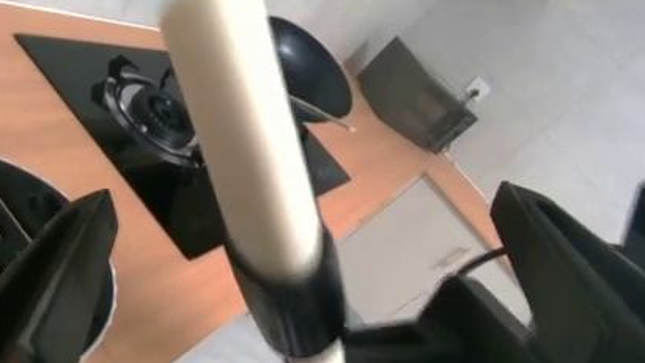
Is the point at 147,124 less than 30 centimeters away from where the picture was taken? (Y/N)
N

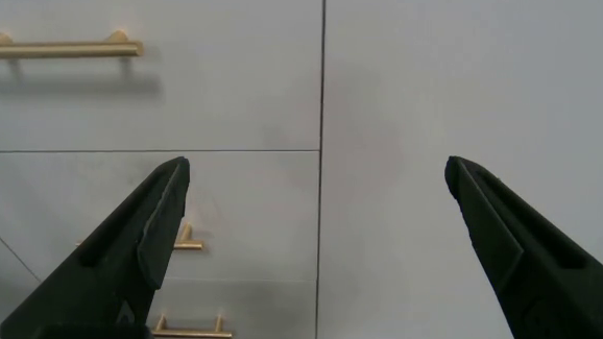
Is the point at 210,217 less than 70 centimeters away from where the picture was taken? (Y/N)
Y

